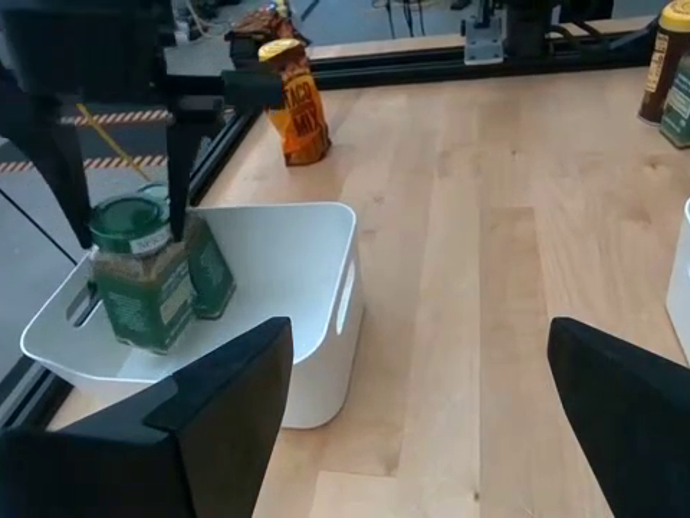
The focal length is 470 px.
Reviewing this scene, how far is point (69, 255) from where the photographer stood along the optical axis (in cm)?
209.6

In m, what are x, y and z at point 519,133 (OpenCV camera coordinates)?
(0.194, -0.139, 0.504)

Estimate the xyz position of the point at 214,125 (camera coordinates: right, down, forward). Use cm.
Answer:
(-7.0, -7.2, 26.0)

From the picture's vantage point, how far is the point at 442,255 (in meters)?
0.391

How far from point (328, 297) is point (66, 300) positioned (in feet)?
0.599

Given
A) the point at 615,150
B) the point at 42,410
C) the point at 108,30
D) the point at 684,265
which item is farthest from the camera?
the point at 615,150

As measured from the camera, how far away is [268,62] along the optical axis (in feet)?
1.584

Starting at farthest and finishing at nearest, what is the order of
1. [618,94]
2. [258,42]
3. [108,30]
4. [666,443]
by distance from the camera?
1. [258,42]
2. [618,94]
3. [108,30]
4. [666,443]

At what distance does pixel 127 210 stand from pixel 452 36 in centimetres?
61.1

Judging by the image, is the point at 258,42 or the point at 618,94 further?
the point at 258,42

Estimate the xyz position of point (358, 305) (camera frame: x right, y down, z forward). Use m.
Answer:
(0.011, 0.034, 0.342)

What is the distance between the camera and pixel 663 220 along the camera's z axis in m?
0.366

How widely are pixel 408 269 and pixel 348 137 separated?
9.63 inches

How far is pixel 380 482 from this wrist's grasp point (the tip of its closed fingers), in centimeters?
19.1

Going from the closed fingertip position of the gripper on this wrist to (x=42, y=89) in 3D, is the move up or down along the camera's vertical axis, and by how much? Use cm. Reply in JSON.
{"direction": "up", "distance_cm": 8.9}

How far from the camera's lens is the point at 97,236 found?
0.892 feet

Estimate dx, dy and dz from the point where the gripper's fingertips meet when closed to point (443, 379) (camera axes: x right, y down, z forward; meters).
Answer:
(0.048, 0.060, 0.197)

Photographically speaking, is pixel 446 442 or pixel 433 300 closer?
pixel 446 442

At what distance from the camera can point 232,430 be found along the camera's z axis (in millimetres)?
74

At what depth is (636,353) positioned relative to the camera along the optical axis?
8.0cm

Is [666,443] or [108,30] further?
[108,30]

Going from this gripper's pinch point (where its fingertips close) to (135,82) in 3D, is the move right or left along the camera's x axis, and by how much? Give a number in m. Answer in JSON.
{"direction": "left", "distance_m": 0.107}

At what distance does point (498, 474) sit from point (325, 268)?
0.194 m

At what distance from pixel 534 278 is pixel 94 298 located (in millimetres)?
329

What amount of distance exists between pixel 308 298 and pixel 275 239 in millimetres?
55

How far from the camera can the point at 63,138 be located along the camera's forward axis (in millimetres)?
254

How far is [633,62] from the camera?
1.840 feet
